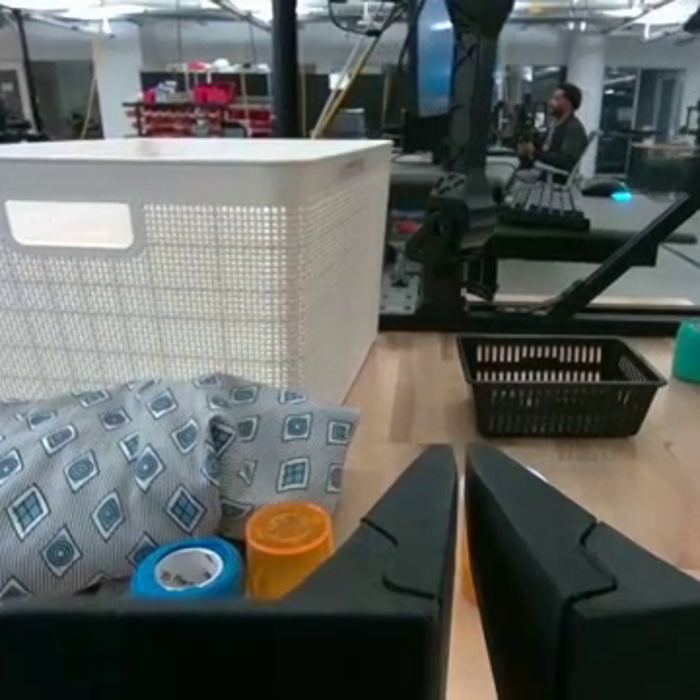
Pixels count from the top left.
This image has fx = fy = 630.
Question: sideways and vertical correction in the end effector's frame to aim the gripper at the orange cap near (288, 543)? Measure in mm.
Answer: Left: 64 millimeters and down: 124 millimeters

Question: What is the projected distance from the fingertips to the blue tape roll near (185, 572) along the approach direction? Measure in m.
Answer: Around 0.15 meters

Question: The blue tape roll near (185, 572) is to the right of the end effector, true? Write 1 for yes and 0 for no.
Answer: 0

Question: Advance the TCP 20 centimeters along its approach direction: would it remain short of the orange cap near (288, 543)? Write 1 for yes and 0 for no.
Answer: 0

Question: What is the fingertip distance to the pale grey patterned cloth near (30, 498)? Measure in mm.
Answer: Around 297 millimeters

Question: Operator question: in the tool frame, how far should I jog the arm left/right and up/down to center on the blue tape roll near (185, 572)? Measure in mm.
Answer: Left: 113 millimeters and down: 140 millimeters

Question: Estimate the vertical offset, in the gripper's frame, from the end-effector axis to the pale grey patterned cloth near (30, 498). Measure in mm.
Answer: Down: 123 millimeters

